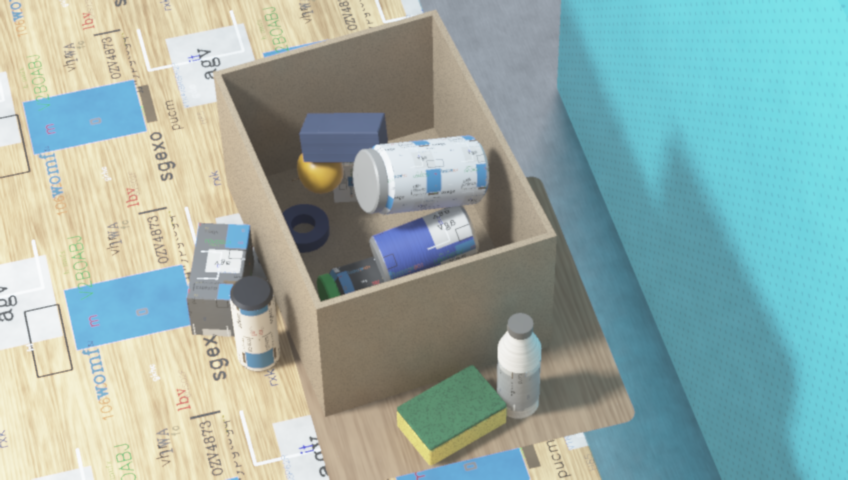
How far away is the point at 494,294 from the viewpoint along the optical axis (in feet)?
8.941

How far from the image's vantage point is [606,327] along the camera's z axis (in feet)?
12.354

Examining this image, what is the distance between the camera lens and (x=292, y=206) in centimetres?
297.2

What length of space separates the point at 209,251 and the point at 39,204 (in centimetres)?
29.1

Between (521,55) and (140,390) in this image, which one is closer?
(140,390)

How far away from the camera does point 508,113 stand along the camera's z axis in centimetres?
406.6

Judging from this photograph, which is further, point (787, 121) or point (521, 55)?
point (521, 55)

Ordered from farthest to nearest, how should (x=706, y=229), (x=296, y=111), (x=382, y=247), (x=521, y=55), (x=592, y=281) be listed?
(x=521, y=55) → (x=592, y=281) → (x=706, y=229) → (x=296, y=111) → (x=382, y=247)

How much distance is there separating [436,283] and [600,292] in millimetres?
1180

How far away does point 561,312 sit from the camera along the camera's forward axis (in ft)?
9.466

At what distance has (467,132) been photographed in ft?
9.556

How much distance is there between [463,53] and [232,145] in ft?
4.401

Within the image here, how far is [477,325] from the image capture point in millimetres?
2761

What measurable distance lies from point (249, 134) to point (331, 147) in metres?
0.152

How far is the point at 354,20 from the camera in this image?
10.541 ft

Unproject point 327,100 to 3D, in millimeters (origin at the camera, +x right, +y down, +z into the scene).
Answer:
(-126, -182, 2960)

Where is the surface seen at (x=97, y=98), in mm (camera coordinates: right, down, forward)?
(-449, -195, 3126)
